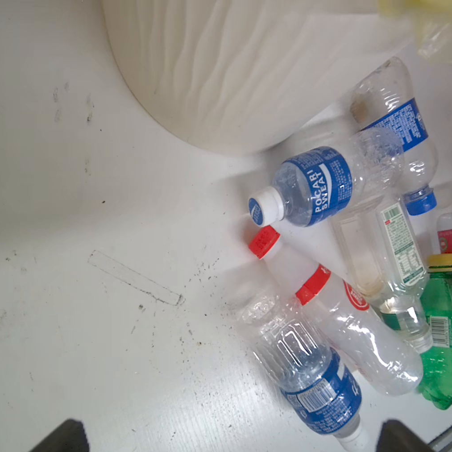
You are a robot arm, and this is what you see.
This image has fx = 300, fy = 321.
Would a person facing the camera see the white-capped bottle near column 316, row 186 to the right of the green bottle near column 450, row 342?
yes
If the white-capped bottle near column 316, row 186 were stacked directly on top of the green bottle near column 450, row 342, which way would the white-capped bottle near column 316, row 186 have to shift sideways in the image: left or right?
right
